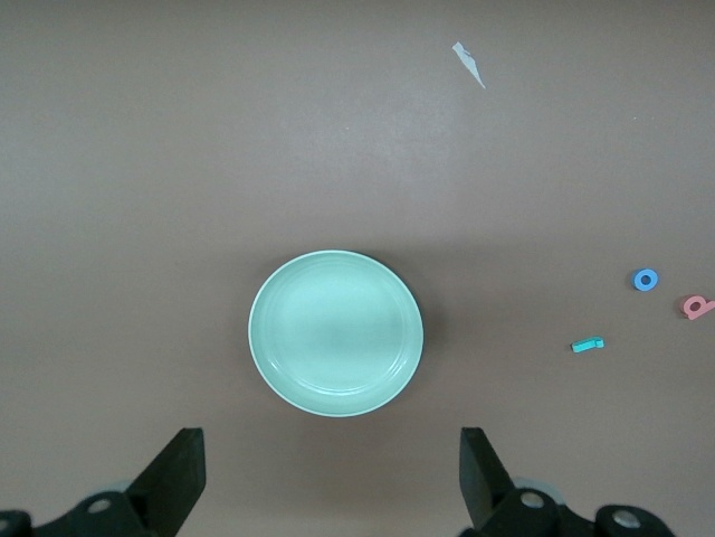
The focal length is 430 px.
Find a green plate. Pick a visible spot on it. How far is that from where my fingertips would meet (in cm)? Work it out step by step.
Where the fingertips would meet: pixel (333, 437), depth ≈ 16.4 cm
Green plate: pixel (336, 321), depth ≈ 51.0 cm
Forward = object depth - fingertip depth = 51.0 - 16.4 = 34.6 cm
Right of the fingertips ≈ -1.8 cm
Down from the fingertips ≈ -0.6 cm
Straight-line distance = √(forward² + right² + down²) = √(34.6² + (-1.8)² + (-0.6)²) = 34.7 cm
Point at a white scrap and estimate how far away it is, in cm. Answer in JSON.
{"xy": [463, 53], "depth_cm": 44.8}
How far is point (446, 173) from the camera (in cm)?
47.3
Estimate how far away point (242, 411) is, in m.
0.54
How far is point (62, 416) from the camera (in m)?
0.56
